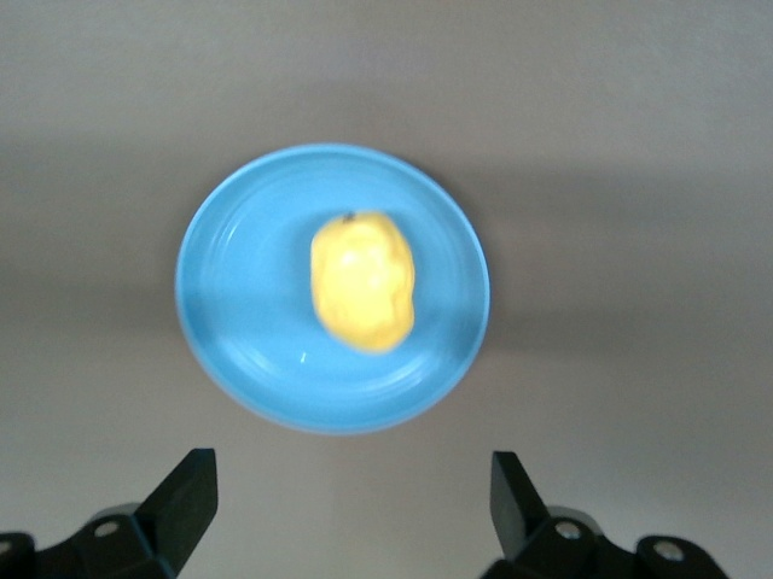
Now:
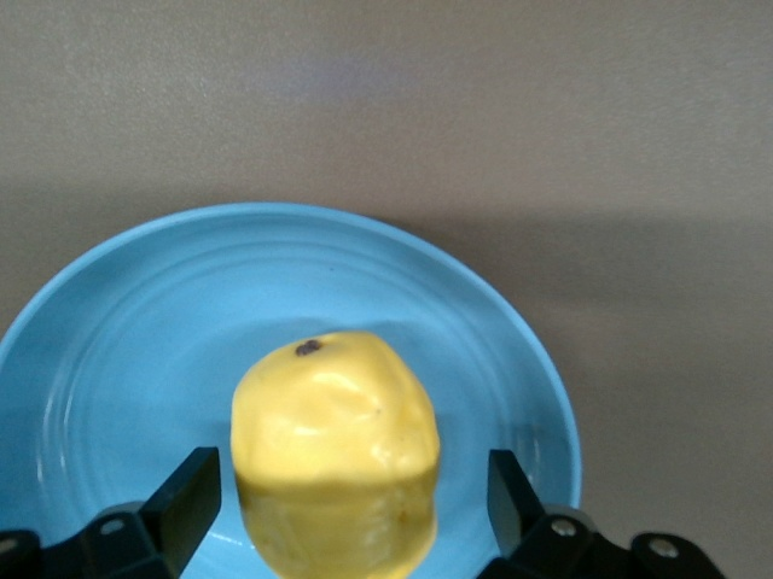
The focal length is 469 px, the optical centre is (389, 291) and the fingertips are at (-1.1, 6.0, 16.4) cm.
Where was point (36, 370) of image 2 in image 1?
[203, 235]
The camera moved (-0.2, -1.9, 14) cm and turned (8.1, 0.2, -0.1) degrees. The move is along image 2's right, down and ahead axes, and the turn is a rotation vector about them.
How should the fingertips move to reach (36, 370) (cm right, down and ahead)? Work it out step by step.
Match in image 1: (203, 235)
Lens distortion: small
With the camera's turn undone = (203, 235) rotated by (-8.1, -0.2, 0.1) degrees = (202, 301)
Disparity in x = 202 - 36 = 166 px
Pixels from centre = 202 - 389 = -187 px
Depth = (focal length * move right - pixels from centre * move ahead) / disparity = (469 * (-0.2) - (-187) * 14) / 166 = (-93.8 - (-2618)) / 166 = 2524.2 / 166 = 15.2 cm
Right of the camera: about -11.6 cm
Down from the camera: about 2.6 cm
From the fingertips = (right, down, depth) - fingertips = (-11.6, 2.6, 15.2) - (-1.1, 6.0, 16.4) = (-10.5, -3.4, -1.2) cm
Is that point where the fingertips would close? no
